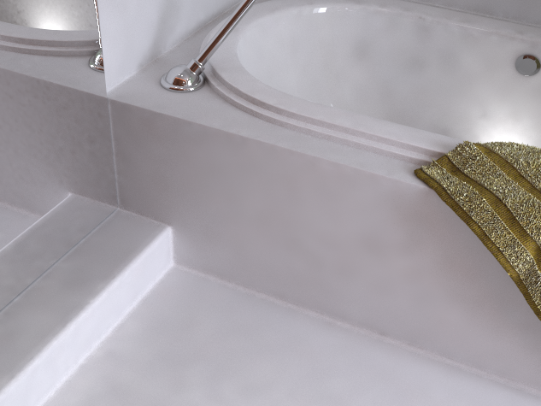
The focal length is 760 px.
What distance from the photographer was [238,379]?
171cm

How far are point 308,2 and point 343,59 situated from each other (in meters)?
0.21

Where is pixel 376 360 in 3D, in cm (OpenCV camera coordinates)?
(25, 37, 178)

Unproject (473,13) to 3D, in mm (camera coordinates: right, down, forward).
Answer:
(638, -594, 2413)

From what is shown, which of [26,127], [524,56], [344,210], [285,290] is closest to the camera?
[26,127]

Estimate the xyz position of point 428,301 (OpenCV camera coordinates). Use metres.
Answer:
(0.36, 0.23, 1.73)

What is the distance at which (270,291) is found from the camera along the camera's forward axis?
1.93m

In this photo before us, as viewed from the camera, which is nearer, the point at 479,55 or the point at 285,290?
the point at 285,290

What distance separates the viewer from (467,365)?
1.77 m

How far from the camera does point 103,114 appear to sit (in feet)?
6.03

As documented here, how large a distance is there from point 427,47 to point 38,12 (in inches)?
48.4

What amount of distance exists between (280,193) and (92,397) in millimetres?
622

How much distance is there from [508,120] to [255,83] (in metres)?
0.88

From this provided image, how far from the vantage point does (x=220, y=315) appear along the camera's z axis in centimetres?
188

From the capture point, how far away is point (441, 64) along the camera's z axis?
233cm

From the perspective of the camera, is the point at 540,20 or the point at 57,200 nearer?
the point at 57,200

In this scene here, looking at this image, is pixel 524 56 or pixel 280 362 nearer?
pixel 280 362

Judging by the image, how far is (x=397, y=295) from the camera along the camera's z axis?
5.76 feet

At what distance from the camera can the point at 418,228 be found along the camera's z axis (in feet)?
5.37

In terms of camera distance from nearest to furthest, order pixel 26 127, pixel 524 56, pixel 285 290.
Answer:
pixel 26 127
pixel 285 290
pixel 524 56

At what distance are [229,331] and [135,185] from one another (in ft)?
1.47

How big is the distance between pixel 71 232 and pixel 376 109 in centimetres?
110

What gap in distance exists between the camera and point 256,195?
5.87 feet
